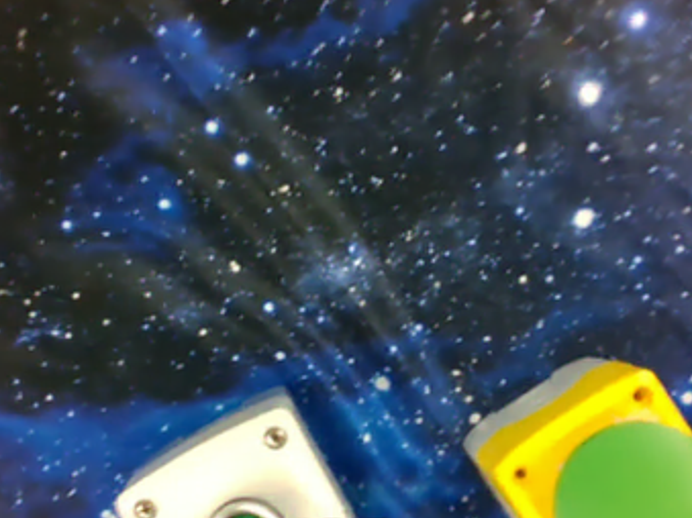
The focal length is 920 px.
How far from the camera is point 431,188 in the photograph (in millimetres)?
404

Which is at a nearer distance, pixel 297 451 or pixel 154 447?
pixel 297 451

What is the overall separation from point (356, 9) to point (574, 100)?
0.103 m

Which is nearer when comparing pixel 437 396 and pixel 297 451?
pixel 297 451

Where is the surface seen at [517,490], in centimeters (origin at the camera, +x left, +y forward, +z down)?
(-6.4, 34.0, 8.6)

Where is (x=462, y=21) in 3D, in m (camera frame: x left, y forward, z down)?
(-0.050, 0.407, -0.103)

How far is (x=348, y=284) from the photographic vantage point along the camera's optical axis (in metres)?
0.397

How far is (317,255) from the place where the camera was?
1.302ft

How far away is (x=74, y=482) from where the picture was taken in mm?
390

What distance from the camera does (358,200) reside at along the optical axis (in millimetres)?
402

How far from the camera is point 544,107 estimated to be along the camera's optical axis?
40.8 centimetres

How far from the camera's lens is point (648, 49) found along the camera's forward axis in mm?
412

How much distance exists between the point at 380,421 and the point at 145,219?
134 millimetres

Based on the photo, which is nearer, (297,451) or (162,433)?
(297,451)

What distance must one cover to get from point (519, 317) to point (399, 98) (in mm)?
109

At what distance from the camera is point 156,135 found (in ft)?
1.298

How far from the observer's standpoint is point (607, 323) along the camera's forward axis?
408 millimetres

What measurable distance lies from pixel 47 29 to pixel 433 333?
21.0 centimetres

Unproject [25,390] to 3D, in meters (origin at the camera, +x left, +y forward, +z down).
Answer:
(0.137, 0.389, 0.056)

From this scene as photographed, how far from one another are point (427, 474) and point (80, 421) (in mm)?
152

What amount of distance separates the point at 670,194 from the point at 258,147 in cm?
18.2
